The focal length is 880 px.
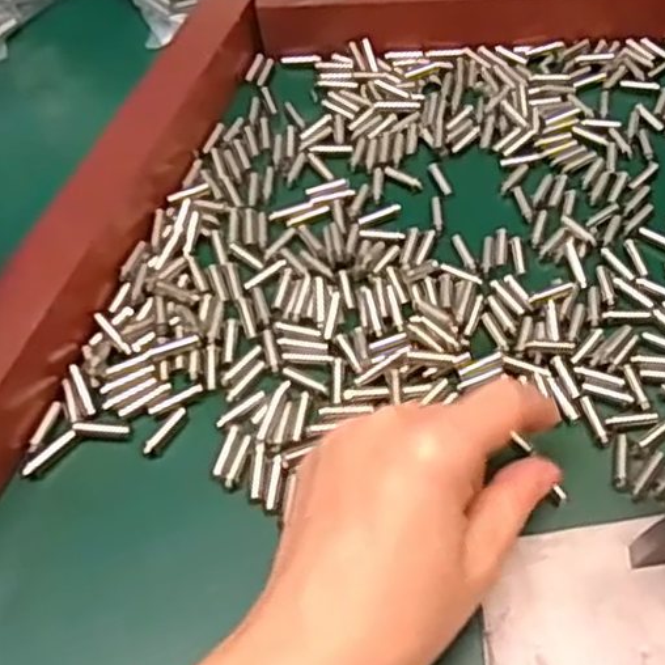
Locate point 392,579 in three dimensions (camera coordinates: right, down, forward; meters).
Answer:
(0.019, 0.069, 0.264)

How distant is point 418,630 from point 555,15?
34.4 cm

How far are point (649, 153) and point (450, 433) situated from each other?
0.224m

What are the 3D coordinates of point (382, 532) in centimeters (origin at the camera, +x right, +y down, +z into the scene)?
(1.6, 5.7, 26.6)

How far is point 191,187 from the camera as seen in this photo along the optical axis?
0.427m

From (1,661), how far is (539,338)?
219 millimetres

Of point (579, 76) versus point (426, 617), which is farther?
point (579, 76)

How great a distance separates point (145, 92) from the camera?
0.420 metres

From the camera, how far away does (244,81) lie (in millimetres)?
473

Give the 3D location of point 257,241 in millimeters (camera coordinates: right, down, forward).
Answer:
(-33, -42, 410)

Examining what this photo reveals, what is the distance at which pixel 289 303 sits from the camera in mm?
389

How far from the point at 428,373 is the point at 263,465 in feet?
0.235

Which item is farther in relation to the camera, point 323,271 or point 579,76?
point 579,76

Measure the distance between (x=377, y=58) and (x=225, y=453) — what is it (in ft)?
0.762

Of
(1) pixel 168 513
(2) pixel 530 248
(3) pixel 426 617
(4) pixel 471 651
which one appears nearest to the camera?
(3) pixel 426 617

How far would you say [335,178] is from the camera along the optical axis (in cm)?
42.7

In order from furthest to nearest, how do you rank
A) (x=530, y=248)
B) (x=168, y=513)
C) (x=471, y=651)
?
(x=530, y=248) > (x=168, y=513) > (x=471, y=651)

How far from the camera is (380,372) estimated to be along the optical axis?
1.185ft

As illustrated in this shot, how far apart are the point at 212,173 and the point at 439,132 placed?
4.40 inches

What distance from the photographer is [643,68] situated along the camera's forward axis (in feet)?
1.474

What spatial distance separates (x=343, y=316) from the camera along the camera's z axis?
14.98 inches

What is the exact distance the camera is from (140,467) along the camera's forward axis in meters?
0.358

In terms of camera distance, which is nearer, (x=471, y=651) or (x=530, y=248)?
(x=471, y=651)
